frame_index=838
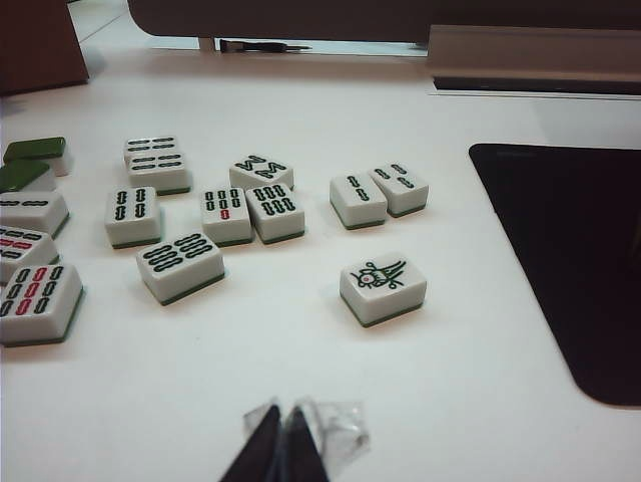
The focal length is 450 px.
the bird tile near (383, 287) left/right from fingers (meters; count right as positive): 0.039
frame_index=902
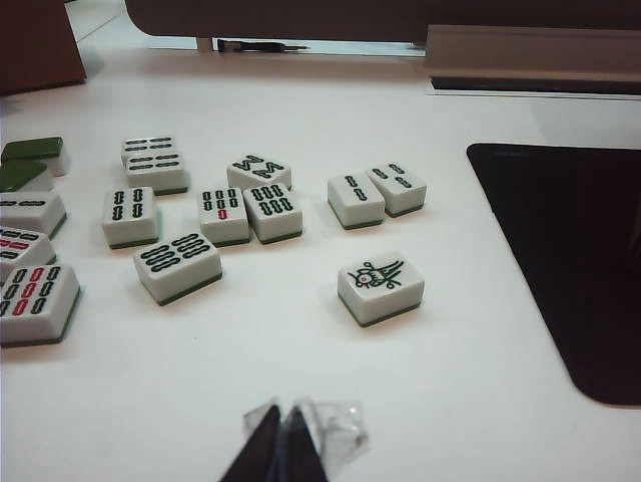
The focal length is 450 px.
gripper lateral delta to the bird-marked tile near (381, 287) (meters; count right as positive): 0.038
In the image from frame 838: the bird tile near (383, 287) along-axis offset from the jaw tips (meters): 0.152
